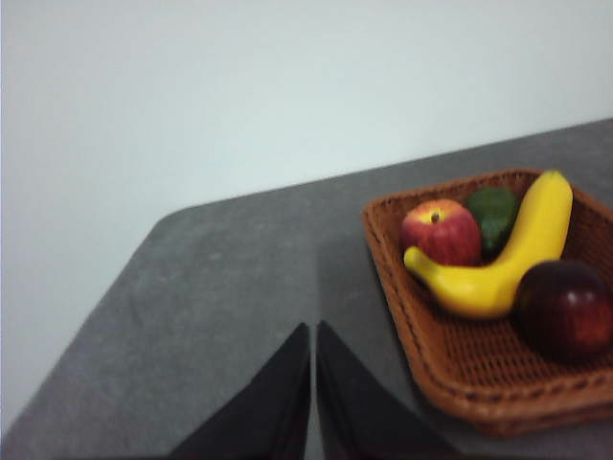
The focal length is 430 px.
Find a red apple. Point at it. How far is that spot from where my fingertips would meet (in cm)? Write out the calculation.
Where the fingertips would meet: at (317, 335), depth ≈ 12.3 cm
Red apple: at (442, 227), depth ≈ 35.7 cm
Ahead = object depth - fingertip depth = 35.7 - 12.3 = 23.4 cm
Right of the fingertips ≈ 10.4 cm
Down from the fingertips ≈ -3.2 cm
Distance = √(ahead² + right² + down²) = √(23.4² + 10.4² + (-3.2)²) = 25.8 cm
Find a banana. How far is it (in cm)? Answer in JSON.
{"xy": [477, 292], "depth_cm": 31.5}
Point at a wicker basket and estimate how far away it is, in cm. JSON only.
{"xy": [477, 371], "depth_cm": 30.0}
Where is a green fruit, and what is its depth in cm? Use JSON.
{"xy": [492, 205], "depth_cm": 40.0}
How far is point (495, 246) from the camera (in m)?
0.385
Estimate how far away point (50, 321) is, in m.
0.820
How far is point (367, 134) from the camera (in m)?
0.719
